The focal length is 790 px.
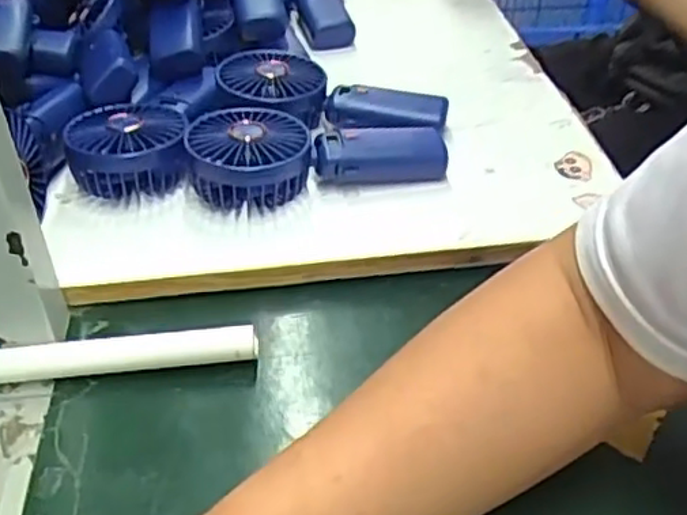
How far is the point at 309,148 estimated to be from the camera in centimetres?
55.5

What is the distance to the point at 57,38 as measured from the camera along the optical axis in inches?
24.46

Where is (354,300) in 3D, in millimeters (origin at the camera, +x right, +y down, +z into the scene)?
(7, 29, 518)

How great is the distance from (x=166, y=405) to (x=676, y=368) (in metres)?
0.265

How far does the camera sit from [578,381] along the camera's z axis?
36.1 centimetres

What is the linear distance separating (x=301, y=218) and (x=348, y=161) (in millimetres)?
52

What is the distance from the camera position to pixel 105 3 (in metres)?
0.671

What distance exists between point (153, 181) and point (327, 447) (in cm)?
28.6

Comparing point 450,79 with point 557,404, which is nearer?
point 557,404

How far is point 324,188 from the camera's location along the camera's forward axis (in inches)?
22.44

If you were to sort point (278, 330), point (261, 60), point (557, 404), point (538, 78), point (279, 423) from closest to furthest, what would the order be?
point (557, 404) < point (279, 423) < point (278, 330) < point (261, 60) < point (538, 78)

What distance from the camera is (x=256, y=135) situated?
1.790ft

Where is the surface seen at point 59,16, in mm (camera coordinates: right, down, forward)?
(-233, -197, 644)

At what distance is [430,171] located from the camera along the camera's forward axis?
567mm

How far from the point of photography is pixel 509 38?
30.02 inches

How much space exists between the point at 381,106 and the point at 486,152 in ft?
0.286

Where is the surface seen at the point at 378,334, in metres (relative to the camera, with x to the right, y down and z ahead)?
(0.022, 0.048, 0.496)

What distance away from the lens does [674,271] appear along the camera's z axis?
12.48 inches

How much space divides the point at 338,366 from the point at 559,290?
0.154 metres

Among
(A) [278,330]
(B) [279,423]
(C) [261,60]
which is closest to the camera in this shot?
(B) [279,423]

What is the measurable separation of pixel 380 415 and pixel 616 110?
69.0 cm

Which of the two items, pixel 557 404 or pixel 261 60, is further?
pixel 261 60

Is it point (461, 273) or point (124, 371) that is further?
point (461, 273)
